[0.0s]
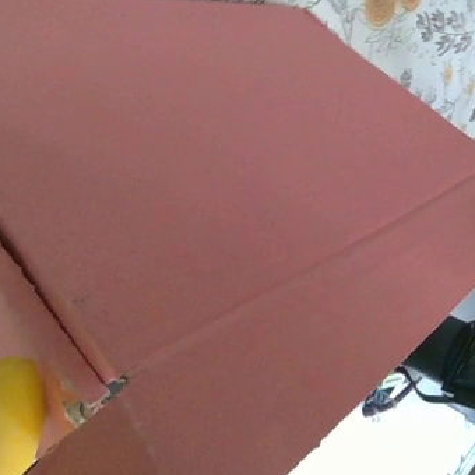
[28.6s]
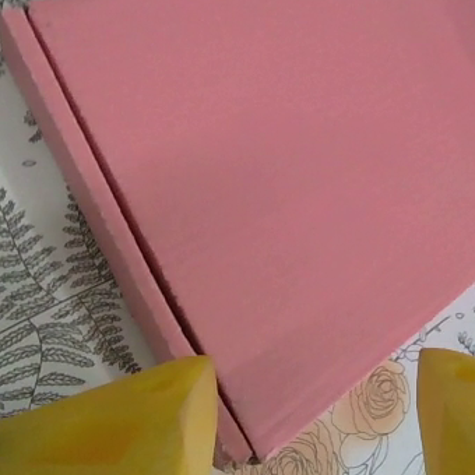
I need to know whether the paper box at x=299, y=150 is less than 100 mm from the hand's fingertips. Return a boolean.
true
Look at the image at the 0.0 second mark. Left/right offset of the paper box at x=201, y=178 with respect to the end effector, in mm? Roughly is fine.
left 28 mm
